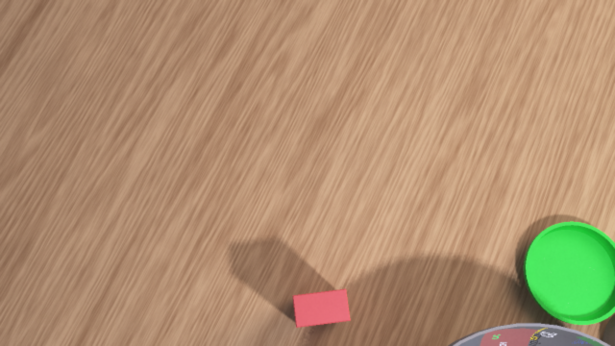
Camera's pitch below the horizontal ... 76 degrees
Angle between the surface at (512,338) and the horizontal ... 68 degrees
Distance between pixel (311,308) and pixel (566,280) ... 271 mm
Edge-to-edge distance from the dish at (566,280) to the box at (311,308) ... 181 mm
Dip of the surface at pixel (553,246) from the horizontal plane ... 0 degrees
